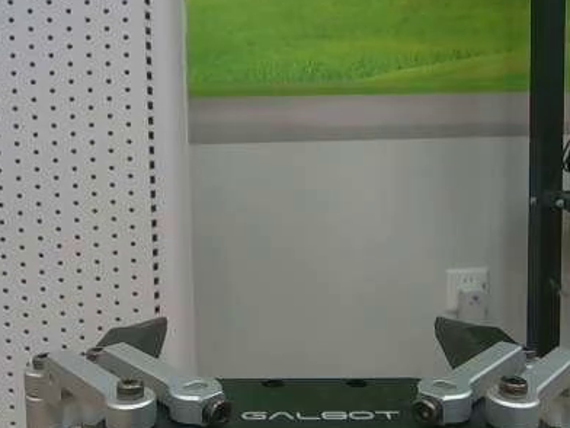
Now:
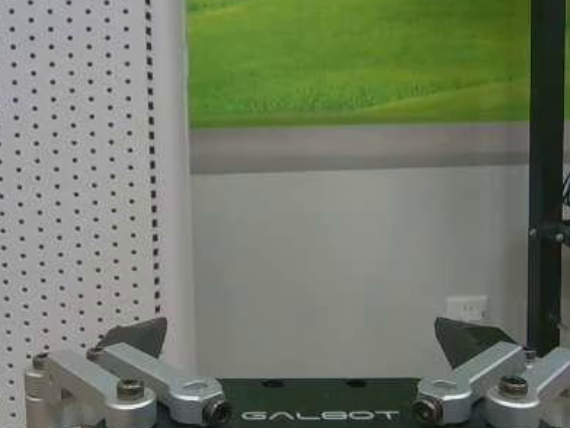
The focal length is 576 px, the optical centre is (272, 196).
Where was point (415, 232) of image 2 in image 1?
[415, 203]
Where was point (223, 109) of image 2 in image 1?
[222, 79]
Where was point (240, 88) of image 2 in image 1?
[239, 57]
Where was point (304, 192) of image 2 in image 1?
[304, 163]
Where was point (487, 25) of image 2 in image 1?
out of view
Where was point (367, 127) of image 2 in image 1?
[366, 97]
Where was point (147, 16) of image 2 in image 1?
out of view
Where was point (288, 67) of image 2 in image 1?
[287, 37]
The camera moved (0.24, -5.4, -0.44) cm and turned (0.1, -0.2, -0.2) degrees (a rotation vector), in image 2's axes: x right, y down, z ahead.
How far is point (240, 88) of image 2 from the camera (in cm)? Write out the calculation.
Match in image 1: (239, 57)
Lens distortion: small
Corrected for the turn = (239, 57) rotated by (-0.1, 0.2, 0.2) degrees = (242, 58)
Shift in y = 58 - 88 = -30 px
Pixels from centre = 58 - 196 = -138 px
Depth = (focal length * move down - pixels from centre * move ahead) / shift = (576 * (-5.4) - (-138) * (-0.44)) / (-30) = (-3110.4 - 60.72) / (-30) = -3171.12 / (-30) = 105.7 cm
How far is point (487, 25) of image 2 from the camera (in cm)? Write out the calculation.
Match in image 1: out of view, so can't triangulate
Depth by eye: about 109.3 cm
